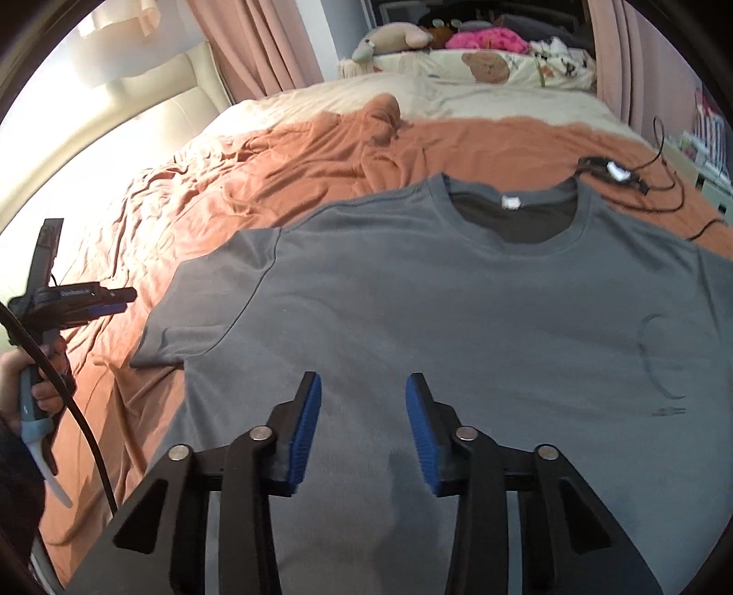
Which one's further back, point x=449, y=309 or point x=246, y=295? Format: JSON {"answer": "point x=246, y=295"}
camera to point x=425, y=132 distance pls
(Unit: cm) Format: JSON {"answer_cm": 52.1}
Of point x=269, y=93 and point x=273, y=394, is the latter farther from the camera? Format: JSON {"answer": false}
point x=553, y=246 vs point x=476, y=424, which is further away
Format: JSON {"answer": "point x=553, y=246"}
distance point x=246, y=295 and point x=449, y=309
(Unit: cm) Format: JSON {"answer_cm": 22.2}
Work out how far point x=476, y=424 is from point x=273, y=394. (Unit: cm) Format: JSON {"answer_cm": 16.1}
